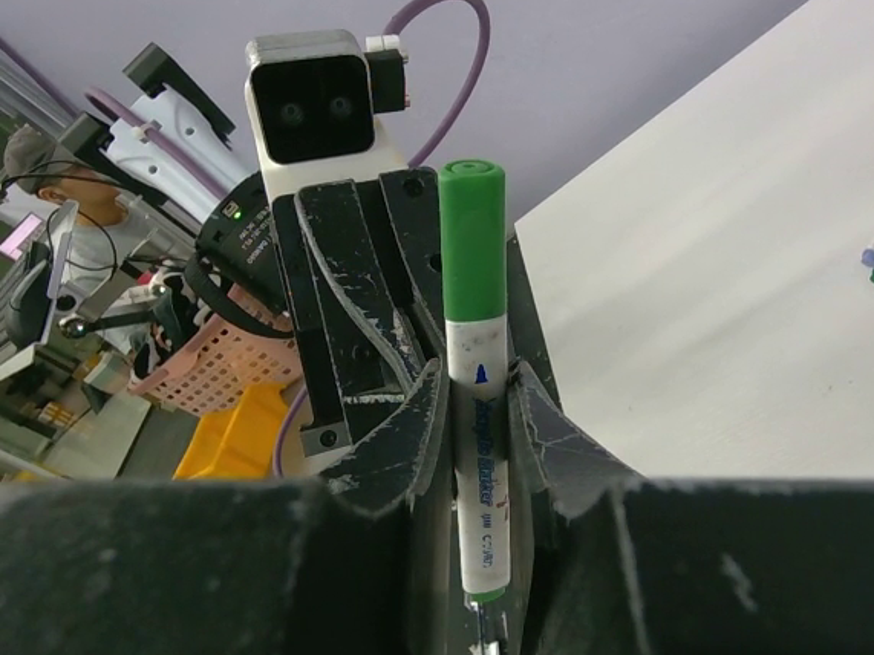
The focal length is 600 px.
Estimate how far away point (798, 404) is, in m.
0.394
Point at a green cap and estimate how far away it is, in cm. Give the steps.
Location: (470, 184)
Endpoints: (471, 161), (473, 320)
Size in pixels = sqrt((473 - 471)^2 + (320 - 161)^2) = 159 px
True size: about 3.1 cm
Depth = focal length * true size / size in pixels = 600 * 3.1 / 159 = 11.7 cm
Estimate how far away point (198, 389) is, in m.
0.939
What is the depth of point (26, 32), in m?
0.682
